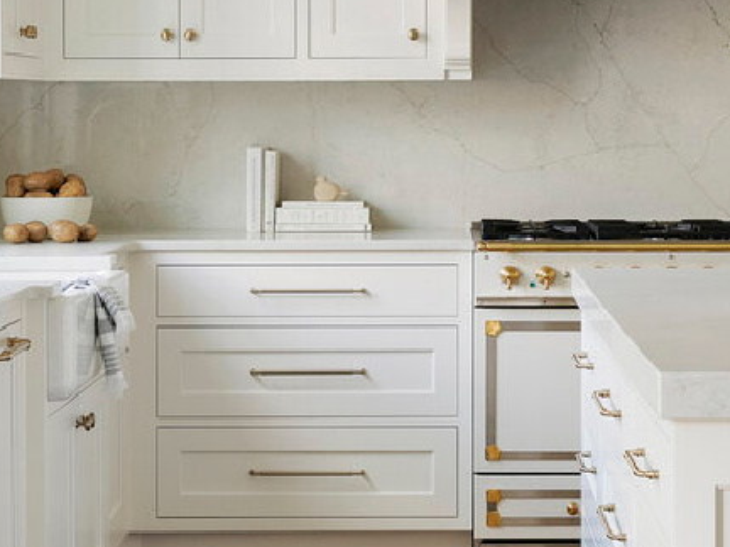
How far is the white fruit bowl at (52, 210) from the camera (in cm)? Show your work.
Edges: (1, 210), (92, 211)
Physical size ≈ 23.9 cm
Size in the image = sqrt((92 - 1)^2 + (211 - 210)^2) = 91 px
Focal length ≈ 1890 px
Depth = focal length * physical size / size in the image = 1890 * 23.9 / 91 = 496.4 cm
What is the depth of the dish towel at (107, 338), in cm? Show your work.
Edges: (91, 271), (118, 390)
Physical size ≈ 25.4 cm
Size in the image = sqrt((118 - 91)^2 + (390 - 271)^2) = 122 px
Depth = focal length * physical size / size in the image = 1890 * 25.4 / 122 = 393.5 cm
